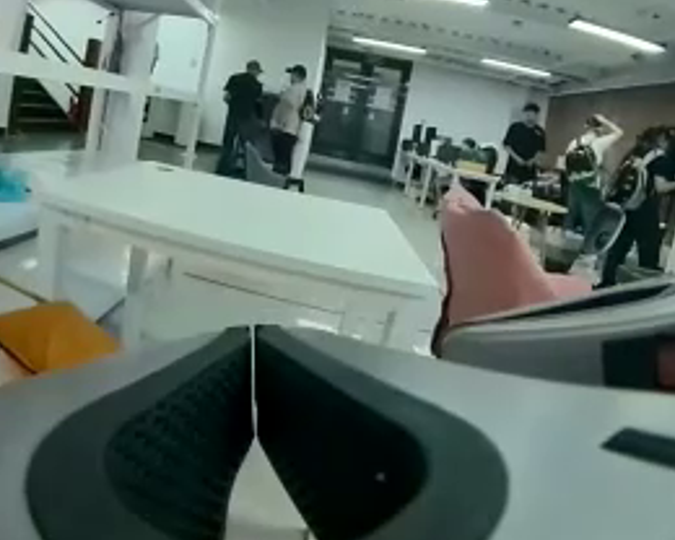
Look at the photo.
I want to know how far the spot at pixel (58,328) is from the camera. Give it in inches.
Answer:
23.7 in.
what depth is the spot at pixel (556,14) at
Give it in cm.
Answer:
384.8 cm from the camera.
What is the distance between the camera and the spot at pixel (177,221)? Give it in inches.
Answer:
Maybe 27.3 in.
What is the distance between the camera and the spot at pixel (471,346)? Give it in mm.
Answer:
Its depth is about 151 mm.
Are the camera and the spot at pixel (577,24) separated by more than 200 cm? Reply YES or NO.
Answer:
YES
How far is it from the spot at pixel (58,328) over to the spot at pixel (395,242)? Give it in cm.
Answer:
Roughly 71.8 cm in a straight line.
